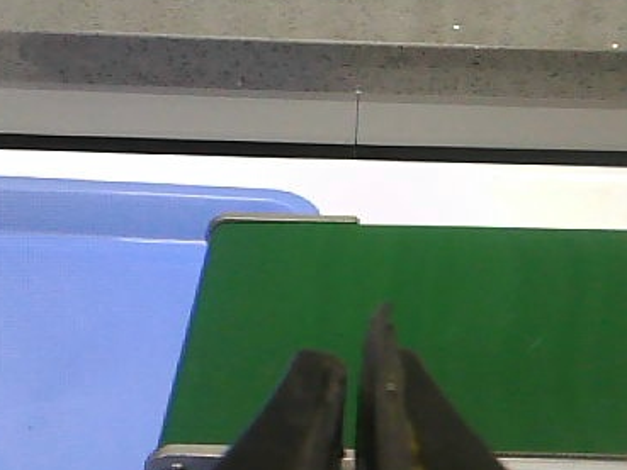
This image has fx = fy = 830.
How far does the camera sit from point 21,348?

Around 18in.

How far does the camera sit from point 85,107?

Around 24in.

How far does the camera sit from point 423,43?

Around 22in.

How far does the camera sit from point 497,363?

Around 14in.

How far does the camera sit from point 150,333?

Around 18in.

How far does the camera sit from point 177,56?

Around 23in.

